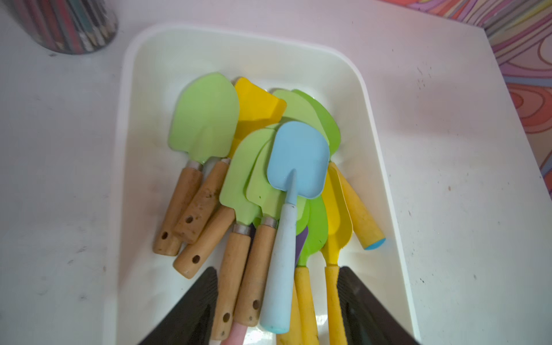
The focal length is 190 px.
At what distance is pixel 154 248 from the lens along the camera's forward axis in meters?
0.17

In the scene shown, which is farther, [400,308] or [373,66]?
[373,66]

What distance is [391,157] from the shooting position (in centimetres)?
30.8

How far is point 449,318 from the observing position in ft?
0.90

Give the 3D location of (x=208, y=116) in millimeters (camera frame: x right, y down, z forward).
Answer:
(-76, -55, 215)

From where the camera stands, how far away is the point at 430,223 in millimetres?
302

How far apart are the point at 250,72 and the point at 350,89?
128mm

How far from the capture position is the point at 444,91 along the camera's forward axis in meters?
0.39

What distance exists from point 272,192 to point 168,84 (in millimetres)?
160

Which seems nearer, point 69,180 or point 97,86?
point 69,180

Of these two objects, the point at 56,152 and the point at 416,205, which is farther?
the point at 416,205

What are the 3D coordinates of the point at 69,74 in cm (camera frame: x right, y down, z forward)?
(-21.8, -9.4, 20.2)

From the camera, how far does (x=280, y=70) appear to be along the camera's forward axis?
24.2cm

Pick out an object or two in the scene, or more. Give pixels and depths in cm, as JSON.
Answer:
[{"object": "light blue shovel", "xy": [299, 157], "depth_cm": 22.7}]

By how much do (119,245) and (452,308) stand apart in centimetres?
41.9

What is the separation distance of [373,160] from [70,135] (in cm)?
31.5

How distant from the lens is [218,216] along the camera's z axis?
196 mm

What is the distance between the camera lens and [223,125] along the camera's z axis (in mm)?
218
